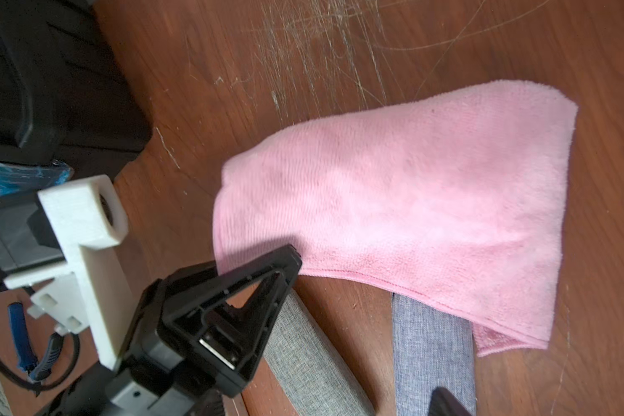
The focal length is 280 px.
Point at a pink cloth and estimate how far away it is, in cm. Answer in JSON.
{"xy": [413, 198], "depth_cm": 17.3}
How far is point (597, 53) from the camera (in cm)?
18.0
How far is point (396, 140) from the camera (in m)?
0.175
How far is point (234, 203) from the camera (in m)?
0.186
